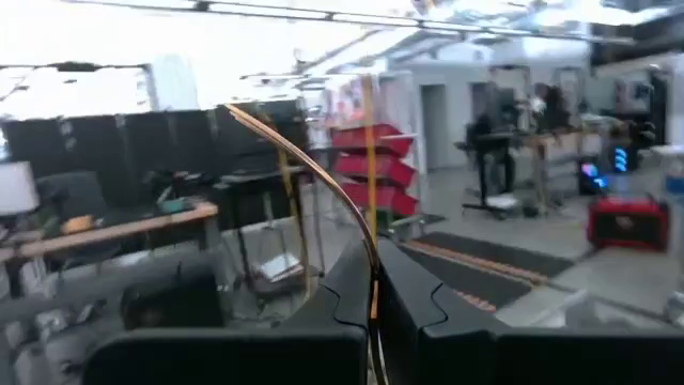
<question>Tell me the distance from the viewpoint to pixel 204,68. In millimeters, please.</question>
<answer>2860 millimeters</answer>
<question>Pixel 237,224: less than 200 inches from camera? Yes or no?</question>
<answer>yes</answer>
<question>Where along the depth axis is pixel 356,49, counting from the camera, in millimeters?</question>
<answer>3825 millimeters</answer>
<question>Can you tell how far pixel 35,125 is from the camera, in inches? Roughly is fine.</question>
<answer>92 inches</answer>
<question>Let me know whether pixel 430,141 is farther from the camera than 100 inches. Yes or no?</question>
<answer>yes</answer>
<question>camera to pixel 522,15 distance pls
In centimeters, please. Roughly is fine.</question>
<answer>454 centimeters</answer>
